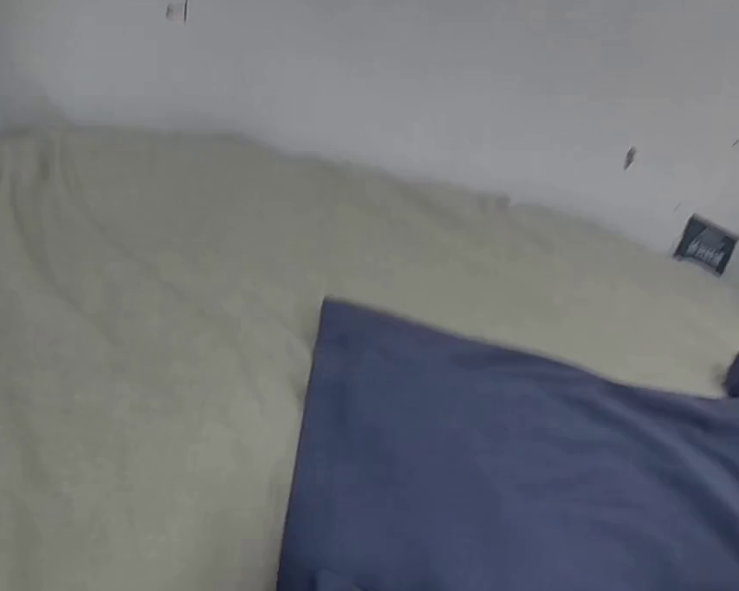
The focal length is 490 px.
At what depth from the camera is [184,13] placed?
0.877 metres

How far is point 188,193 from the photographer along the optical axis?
585 millimetres

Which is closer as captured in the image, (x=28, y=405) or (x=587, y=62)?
(x=28, y=405)

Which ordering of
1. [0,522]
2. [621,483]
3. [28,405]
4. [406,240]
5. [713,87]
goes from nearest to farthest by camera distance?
1. [0,522]
2. [28,405]
3. [621,483]
4. [406,240]
5. [713,87]

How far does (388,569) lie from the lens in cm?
20.0

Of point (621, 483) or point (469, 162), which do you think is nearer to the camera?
point (621, 483)

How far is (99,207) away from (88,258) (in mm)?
141

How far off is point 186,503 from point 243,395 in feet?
0.279

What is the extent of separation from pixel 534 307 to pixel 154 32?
0.914 m

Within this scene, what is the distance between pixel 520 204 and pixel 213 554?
90.8 centimetres

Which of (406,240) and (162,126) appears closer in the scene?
(406,240)

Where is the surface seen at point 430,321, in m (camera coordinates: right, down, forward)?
(0.051, 0.022, 0.415)

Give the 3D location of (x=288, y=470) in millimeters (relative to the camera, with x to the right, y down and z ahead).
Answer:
(-43, 90, 245)

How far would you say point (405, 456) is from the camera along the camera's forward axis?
0.267 meters

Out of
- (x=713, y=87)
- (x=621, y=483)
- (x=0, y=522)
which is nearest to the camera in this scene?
(x=0, y=522)

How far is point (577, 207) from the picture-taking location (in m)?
1.053

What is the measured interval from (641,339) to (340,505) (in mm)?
426

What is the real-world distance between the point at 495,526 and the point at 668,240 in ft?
3.611

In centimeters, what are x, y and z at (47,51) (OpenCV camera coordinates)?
(-68.7, -58.7, 88.2)

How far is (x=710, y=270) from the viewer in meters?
1.095

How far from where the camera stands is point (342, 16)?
892 millimetres

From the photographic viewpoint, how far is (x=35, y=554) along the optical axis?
0.550 ft

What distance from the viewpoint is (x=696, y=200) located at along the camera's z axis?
102.7 centimetres
